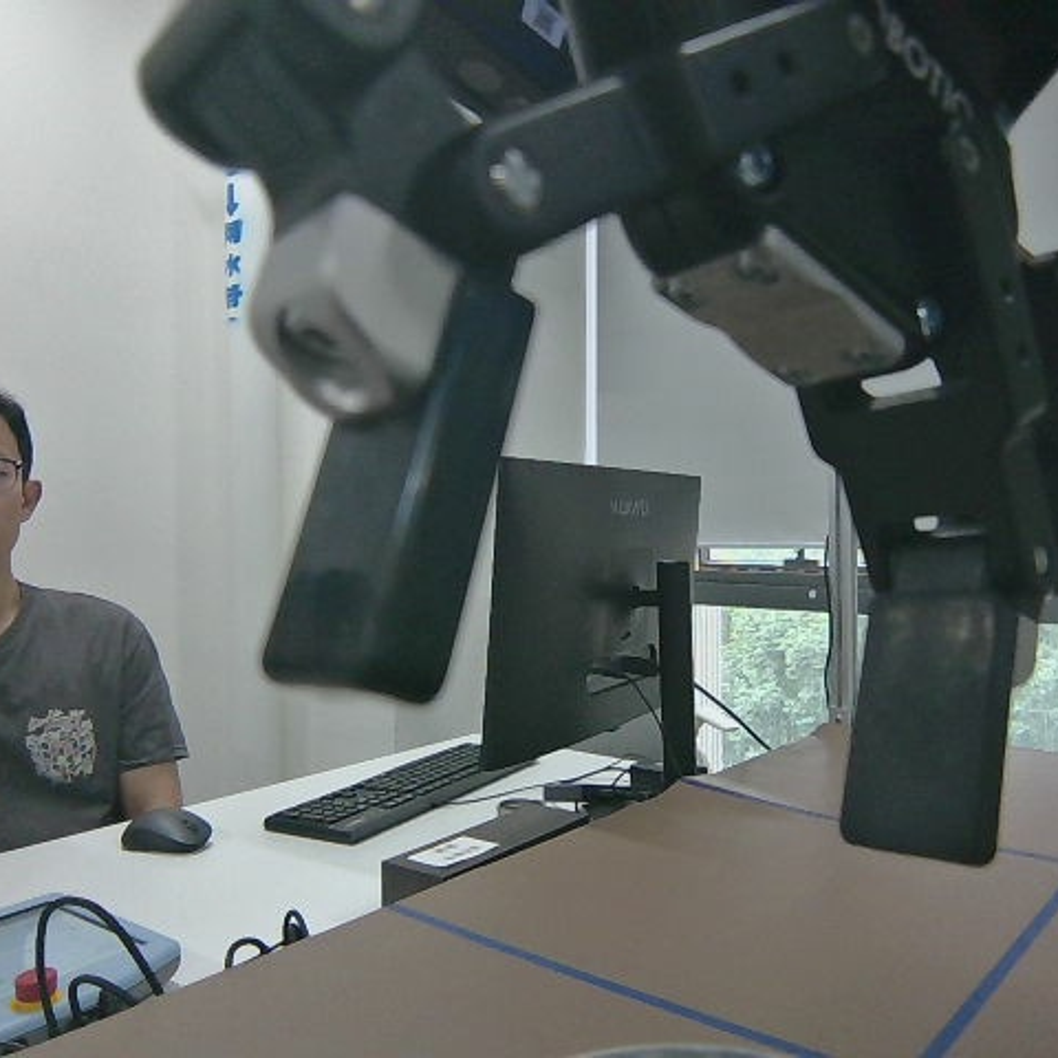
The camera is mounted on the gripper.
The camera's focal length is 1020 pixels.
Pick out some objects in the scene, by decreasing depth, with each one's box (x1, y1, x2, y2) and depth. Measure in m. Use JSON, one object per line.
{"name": "black keyboard", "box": [264, 743, 522, 844], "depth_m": 1.290}
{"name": "black computer mouse", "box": [121, 807, 212, 853], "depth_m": 1.216}
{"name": "black computer monitor", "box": [483, 458, 701, 785], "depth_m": 1.192}
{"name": "black box", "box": [381, 802, 589, 906], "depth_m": 1.075}

